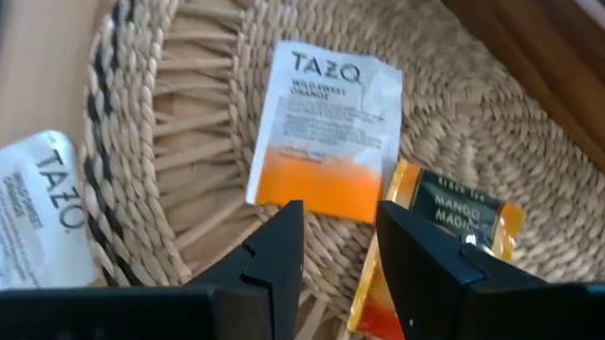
(1) If the image were flipped so that up becomes down, which side of the white-and-orange Tazo sachet at 326,131 would the orange mango sachet at 451,202 be on, right or left?
Solution: right
(2) With a dark bar growing down from the image's top, would the orange mango sachet at 451,202 stay uncovered longer than the white-and-orange Tazo sachet at 326,131?
Solution: yes
(3) Knock the orange mango sachet at 451,202 into the white-and-orange Tazo sachet at 326,131: which way does the white-and-orange Tazo sachet at 326,131 go on camera, right or left?
Solution: left
